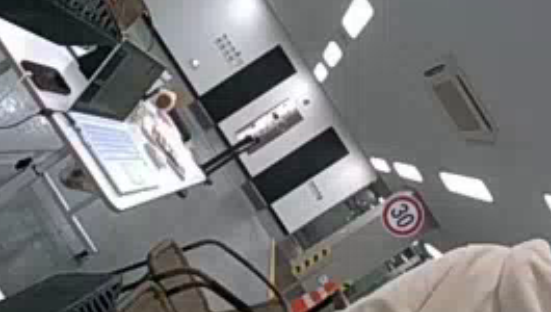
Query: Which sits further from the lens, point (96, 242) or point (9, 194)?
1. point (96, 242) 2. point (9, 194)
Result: 1.
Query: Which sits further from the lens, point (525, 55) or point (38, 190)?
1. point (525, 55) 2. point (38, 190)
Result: 1.
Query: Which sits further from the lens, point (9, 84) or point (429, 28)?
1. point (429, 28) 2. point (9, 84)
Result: 1.
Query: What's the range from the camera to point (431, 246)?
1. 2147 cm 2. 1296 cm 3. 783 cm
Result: 3.
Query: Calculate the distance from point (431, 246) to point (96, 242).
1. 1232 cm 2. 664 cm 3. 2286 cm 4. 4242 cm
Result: 2.
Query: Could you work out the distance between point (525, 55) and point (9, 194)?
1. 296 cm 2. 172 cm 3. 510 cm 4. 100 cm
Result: 1.
